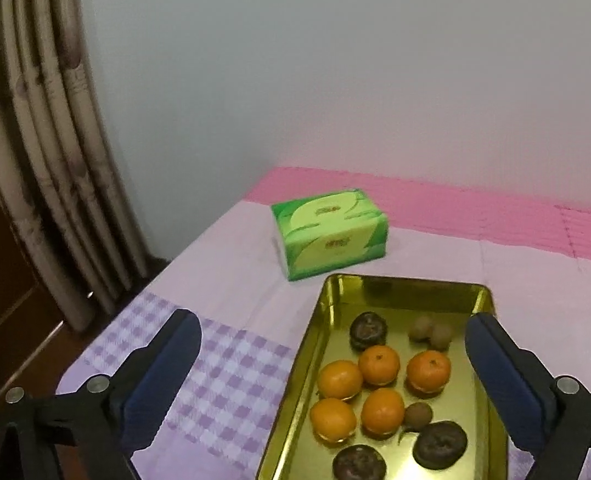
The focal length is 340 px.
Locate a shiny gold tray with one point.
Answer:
[482,401]

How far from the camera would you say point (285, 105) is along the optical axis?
0.617 m

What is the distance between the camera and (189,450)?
25.4 centimetres

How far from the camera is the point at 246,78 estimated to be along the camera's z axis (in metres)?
0.619

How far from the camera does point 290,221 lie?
1.369ft

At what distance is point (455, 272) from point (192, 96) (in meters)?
0.659

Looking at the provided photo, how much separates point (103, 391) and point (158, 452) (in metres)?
0.257

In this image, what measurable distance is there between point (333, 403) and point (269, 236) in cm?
29.8

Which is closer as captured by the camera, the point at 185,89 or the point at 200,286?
the point at 200,286

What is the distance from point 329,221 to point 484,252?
222 millimetres

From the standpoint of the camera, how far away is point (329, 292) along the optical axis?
358mm

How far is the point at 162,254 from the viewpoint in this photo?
46.71 inches

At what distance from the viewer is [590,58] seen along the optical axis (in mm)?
307

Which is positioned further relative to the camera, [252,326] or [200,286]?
[200,286]

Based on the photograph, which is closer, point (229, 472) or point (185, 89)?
point (229, 472)

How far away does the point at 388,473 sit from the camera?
21.9cm

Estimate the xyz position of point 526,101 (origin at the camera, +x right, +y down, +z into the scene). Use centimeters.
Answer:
(36.0, -21.5, 40.7)

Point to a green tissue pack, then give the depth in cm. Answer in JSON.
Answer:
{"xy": [330, 232], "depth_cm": 39.8}

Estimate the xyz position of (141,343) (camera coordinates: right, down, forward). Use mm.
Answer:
(-185, 125, 362)
